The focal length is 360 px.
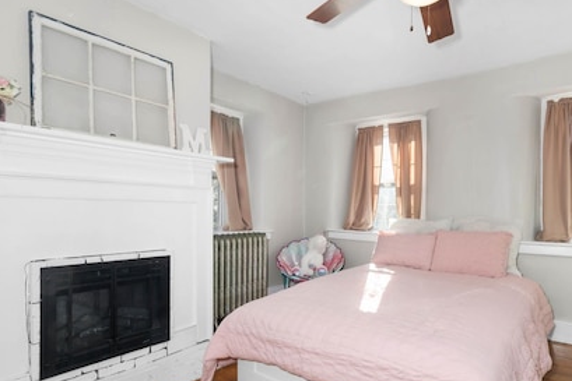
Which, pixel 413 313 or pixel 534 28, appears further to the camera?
pixel 534 28

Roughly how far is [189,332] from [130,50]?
206cm

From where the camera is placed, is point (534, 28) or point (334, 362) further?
point (534, 28)

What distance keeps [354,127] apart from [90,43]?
2969 mm

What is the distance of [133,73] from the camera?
266 centimetres

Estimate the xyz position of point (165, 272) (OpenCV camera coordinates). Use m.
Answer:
(-0.83, 0.60, 2.70)

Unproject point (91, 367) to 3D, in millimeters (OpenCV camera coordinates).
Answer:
(-1142, 1072, 2313)

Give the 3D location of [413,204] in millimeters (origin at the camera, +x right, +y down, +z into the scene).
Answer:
(1436, 158, 3844)

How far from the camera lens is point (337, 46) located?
3071 millimetres

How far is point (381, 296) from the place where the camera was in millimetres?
2139

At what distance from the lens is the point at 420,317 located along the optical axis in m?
1.73

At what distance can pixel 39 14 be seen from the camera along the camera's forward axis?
227 cm

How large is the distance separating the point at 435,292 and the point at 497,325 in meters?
0.57

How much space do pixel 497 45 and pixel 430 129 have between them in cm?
110

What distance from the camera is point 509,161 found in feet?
10.2

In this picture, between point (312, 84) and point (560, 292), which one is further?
point (312, 84)

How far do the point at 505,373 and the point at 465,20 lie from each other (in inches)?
90.7

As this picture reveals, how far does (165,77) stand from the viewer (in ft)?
9.30

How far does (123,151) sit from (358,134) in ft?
9.32

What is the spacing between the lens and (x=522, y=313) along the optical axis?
1.89 metres

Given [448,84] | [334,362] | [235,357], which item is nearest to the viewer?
[334,362]

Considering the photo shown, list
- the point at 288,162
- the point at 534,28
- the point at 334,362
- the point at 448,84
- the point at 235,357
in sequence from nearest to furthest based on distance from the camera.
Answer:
1. the point at 334,362
2. the point at 235,357
3. the point at 534,28
4. the point at 448,84
5. the point at 288,162

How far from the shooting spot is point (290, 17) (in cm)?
266
